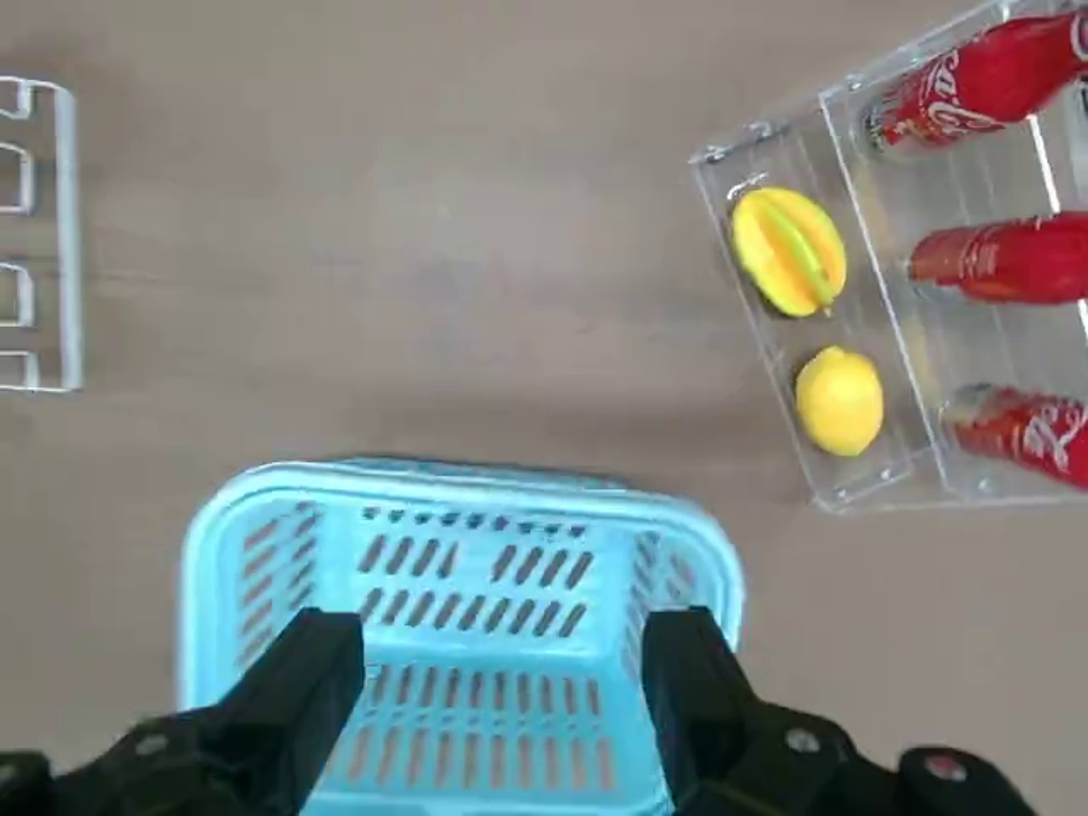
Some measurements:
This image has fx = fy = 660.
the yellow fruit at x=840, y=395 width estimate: 2.5 inches
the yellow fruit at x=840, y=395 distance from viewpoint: 19.6 inches
